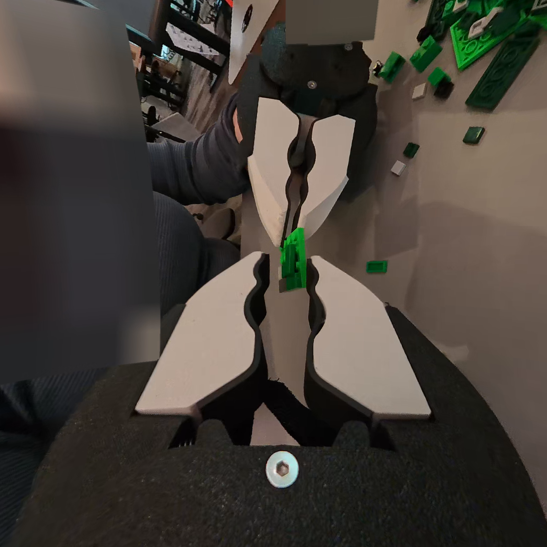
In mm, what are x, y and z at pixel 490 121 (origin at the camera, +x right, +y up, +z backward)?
(120, 84, -149)

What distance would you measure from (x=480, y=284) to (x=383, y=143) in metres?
0.128

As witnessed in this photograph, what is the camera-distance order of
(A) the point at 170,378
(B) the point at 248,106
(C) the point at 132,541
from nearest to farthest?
(C) the point at 132,541 < (A) the point at 170,378 < (B) the point at 248,106

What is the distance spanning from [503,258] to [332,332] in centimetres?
11.5

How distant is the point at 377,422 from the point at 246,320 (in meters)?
0.046

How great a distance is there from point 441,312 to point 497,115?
112mm

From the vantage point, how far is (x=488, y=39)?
152mm

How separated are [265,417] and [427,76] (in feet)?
1.088

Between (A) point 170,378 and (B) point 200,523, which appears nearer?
(B) point 200,523

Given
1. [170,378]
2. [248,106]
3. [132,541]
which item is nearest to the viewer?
[132,541]

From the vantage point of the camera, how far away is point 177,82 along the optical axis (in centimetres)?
498.3

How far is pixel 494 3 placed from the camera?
0.148 metres

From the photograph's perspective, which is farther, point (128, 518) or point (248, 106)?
point (248, 106)

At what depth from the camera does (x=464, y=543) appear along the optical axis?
0.039 metres

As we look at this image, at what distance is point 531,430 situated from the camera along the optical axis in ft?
0.386

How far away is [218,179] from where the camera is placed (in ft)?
1.270

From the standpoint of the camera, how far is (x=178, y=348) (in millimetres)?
78

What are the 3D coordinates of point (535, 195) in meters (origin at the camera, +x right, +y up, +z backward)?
(0.126, 0.037, -0.128)

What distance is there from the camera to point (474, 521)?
0.136 feet

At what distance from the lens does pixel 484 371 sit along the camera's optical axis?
135 mm

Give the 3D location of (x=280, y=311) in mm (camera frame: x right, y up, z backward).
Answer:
(7, -42, -302)

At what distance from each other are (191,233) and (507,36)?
1.099 ft
